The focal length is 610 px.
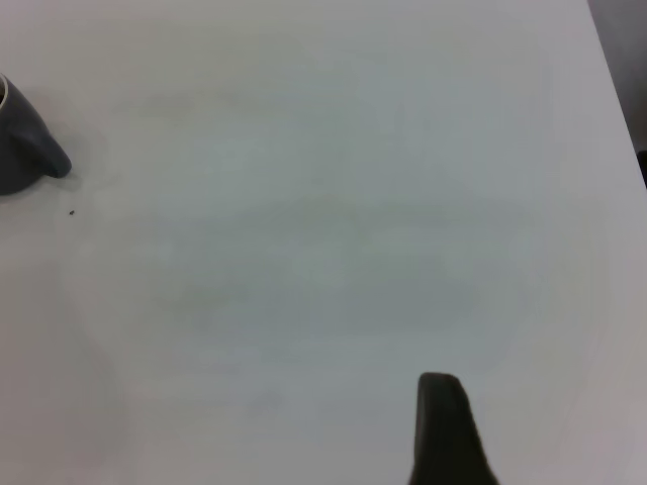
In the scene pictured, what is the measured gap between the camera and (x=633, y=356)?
1.582 feet

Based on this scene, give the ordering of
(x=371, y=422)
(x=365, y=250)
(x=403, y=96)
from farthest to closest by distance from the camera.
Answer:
(x=403, y=96) → (x=365, y=250) → (x=371, y=422)

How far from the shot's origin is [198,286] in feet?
1.702

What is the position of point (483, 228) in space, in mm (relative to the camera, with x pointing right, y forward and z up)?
(145, 540, 17)

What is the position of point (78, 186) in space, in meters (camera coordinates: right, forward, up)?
(-0.221, 0.571, 0.057)

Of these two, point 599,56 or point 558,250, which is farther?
point 599,56

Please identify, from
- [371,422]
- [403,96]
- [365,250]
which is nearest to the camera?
[371,422]

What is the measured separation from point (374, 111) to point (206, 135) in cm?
16.6

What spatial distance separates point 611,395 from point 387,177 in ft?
0.843

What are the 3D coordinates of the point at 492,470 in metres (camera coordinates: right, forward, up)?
(0.125, 0.443, -0.159)

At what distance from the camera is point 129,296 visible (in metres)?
0.516

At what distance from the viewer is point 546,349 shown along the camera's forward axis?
0.486m

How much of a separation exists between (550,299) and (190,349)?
0.967ft

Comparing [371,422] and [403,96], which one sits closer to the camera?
[371,422]

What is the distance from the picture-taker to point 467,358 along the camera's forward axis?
19.05 inches

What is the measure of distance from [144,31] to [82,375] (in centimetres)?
38.1

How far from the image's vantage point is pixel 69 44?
0.661 m

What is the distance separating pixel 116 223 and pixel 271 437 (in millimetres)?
236

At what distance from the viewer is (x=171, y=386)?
1.566 feet

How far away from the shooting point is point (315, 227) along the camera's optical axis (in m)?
0.545

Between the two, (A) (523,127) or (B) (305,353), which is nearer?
(B) (305,353)

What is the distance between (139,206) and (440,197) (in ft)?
0.896

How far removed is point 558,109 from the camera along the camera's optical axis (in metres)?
0.604
